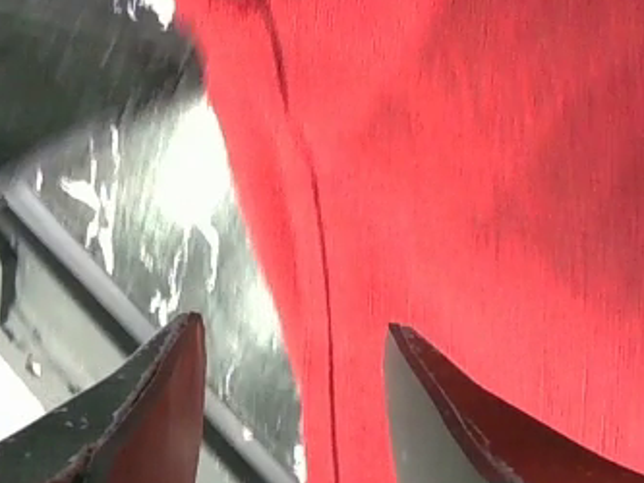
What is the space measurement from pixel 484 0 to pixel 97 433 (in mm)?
99

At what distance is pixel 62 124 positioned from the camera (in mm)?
129

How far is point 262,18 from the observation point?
169mm

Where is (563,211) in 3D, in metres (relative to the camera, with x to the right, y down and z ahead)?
(0.049, -0.006, 0.157)

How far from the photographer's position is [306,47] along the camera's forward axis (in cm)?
16.6

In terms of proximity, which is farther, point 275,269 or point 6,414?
point 6,414

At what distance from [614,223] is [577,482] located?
0.292 ft

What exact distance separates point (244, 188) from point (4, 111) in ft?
0.285

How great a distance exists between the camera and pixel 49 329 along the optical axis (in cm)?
37.1

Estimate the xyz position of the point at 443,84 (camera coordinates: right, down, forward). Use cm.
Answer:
(2.4, -3.2, 15.3)

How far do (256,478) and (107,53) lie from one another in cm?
23.1

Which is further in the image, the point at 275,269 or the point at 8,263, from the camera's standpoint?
the point at 8,263

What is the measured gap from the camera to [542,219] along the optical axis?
6.33 inches

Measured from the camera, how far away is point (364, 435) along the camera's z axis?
0.227 m

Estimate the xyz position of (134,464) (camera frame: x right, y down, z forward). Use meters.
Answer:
(-0.023, 0.027, 0.092)

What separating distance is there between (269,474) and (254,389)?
0.158ft

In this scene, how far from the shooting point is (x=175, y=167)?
0.245m

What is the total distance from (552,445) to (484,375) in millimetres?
107

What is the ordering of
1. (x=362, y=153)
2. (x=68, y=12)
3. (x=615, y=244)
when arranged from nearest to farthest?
(x=68, y=12) < (x=615, y=244) < (x=362, y=153)

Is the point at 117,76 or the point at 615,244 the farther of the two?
the point at 615,244

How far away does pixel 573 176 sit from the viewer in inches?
5.94

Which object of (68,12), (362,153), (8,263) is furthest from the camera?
(8,263)

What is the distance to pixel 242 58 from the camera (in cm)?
18.0
